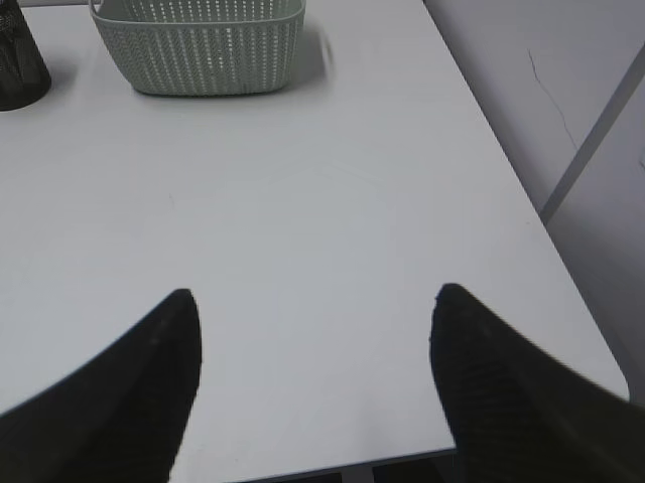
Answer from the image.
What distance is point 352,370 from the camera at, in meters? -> 0.337 metres
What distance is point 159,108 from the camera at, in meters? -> 0.495 metres
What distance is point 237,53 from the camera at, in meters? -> 0.464 metres
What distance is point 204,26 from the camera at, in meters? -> 0.437 metres
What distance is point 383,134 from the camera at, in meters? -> 0.482 metres
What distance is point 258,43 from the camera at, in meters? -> 0.458 metres
